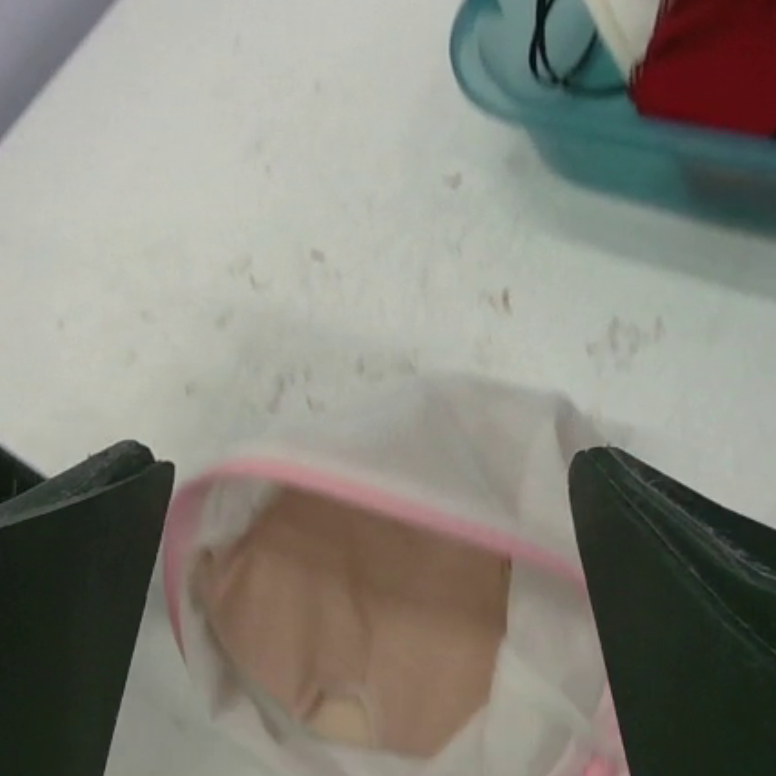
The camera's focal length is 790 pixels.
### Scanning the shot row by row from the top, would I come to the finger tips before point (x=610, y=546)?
Yes

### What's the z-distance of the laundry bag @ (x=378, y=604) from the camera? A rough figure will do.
Approx. 31 centimeters

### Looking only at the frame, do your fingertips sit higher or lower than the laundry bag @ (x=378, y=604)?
Higher

